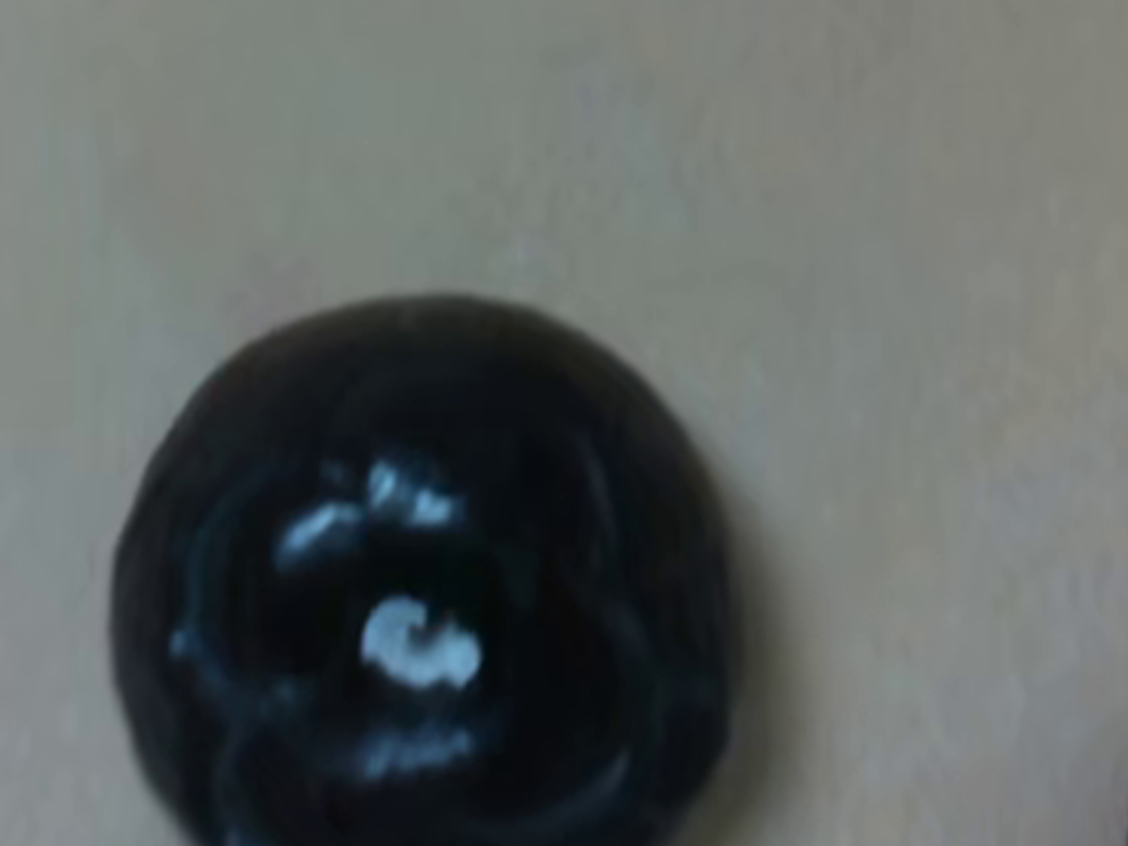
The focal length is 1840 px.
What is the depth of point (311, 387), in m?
0.160
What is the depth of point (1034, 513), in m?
0.199
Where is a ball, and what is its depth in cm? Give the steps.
Location: (427, 620)
Endpoints: (111, 623), (731, 623)
Apparent span = 731 - 111 = 620 px
Physical span ≈ 5.4 cm
Depth = focal length × physical span / apparent span = 1840 × 5.4 / 620 = 16.0 cm
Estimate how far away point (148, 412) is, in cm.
20.3
